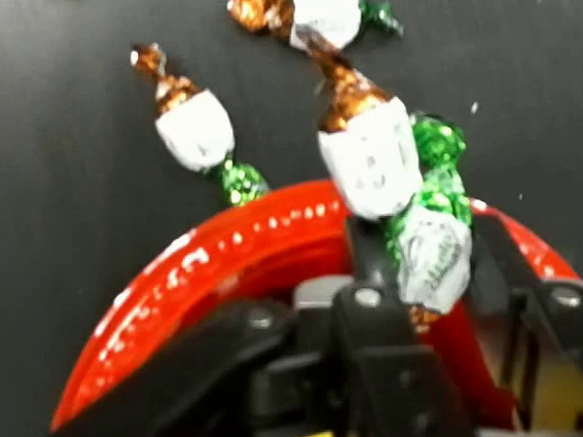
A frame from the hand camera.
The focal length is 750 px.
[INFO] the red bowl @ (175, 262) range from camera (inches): 7.9
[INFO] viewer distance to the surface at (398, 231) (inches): 6.1
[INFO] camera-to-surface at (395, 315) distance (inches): 4.8
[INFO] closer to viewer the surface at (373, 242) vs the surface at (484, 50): surface at (373, 242)
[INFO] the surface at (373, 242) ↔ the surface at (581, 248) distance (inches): 6.1
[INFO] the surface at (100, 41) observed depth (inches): 9.4
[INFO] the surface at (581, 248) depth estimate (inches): 10.9
